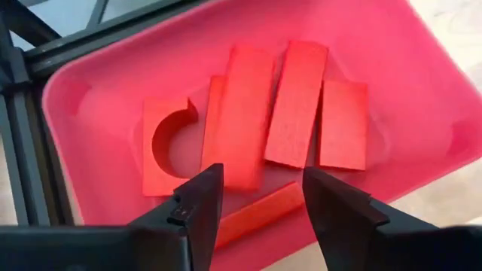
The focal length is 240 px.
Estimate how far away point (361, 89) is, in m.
0.146
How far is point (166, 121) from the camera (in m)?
0.153
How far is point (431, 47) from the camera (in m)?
0.115
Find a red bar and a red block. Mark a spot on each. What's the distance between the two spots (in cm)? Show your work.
Red bar: at (260, 214), depth: about 14.5 cm
Red block: at (305, 60), depth: about 14.2 cm
Gap across the image: about 9.4 cm
Depth gap = 14.5 - 14.2 = 0.3 cm
Straight-line distance = sqrt(gap across the image^2 + depth gap^2) = sqrt(9.4^2 + 0.3^2) = 9.4 cm
